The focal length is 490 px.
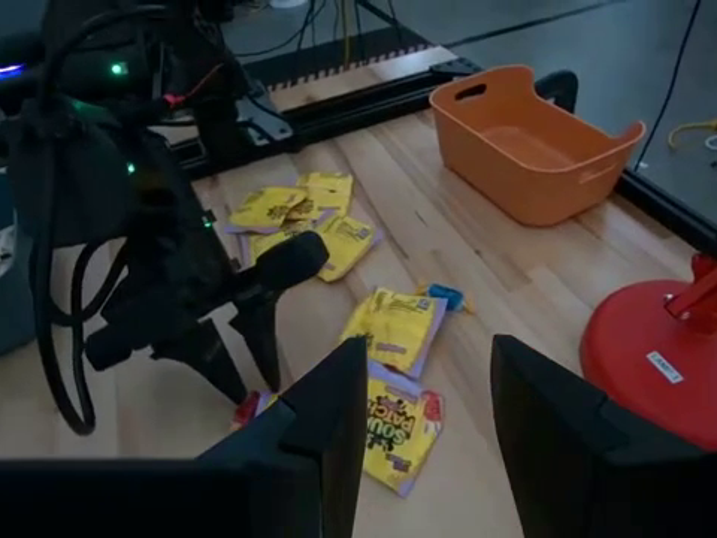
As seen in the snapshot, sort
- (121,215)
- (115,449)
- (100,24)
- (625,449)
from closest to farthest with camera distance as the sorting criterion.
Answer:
(625,449), (121,215), (100,24), (115,449)

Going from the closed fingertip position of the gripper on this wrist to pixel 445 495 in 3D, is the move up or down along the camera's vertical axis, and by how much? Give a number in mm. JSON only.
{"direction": "down", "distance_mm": 131}

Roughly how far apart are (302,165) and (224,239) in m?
0.151

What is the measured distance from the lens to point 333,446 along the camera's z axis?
0.220 feet

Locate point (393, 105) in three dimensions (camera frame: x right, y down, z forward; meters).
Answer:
(0.049, -0.226, 0.671)

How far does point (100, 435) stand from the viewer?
380mm

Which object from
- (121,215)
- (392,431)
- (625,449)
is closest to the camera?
(625,449)

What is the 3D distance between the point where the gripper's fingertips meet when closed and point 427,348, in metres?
0.285

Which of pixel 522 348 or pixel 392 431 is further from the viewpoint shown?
pixel 392 431

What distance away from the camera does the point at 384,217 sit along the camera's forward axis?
52.7 centimetres

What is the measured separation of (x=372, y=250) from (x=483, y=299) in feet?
0.406

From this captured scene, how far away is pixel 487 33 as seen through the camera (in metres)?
2.925

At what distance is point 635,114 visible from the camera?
2.128 meters

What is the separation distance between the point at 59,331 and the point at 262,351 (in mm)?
237

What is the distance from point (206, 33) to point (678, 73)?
2625mm

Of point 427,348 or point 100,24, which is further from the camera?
point 427,348

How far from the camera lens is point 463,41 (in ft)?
9.403

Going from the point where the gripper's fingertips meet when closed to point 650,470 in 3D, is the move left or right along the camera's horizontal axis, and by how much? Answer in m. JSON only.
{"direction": "right", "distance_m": 0.017}

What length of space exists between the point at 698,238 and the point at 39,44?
0.952 m

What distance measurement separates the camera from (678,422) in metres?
0.308

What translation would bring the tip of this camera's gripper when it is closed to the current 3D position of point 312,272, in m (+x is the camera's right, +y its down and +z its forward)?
(-0.044, -0.017, 0.219)

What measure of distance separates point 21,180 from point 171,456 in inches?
8.56

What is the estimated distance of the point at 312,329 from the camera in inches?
16.91

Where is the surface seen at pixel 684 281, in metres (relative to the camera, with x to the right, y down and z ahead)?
(0.289, 0.011, 0.419)

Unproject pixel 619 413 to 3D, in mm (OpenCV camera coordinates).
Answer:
(37, 20, 67)

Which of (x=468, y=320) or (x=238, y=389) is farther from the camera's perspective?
(x=468, y=320)

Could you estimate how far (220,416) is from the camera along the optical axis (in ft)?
1.247
